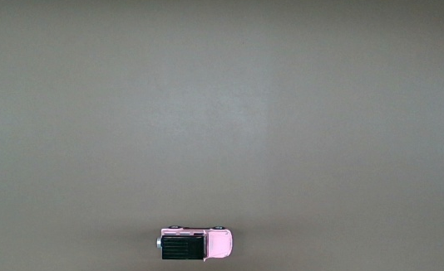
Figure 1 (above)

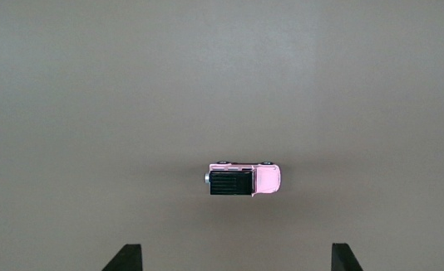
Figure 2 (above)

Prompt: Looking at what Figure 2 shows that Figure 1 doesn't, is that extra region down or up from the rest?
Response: down

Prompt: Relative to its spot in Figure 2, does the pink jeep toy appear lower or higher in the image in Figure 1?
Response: lower

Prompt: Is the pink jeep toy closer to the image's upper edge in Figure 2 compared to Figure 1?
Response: yes

